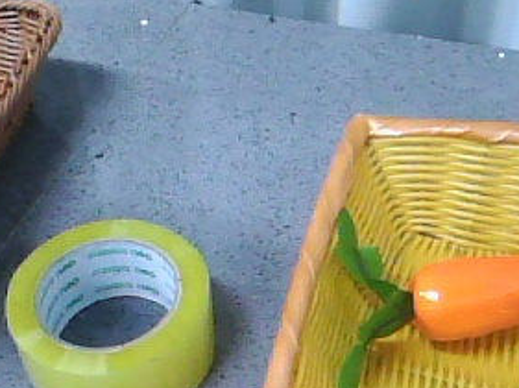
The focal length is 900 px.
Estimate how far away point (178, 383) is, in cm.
47.3
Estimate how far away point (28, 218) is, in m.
0.59
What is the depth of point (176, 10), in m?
0.73
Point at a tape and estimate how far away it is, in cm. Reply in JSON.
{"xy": [130, 383], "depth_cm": 45.7}
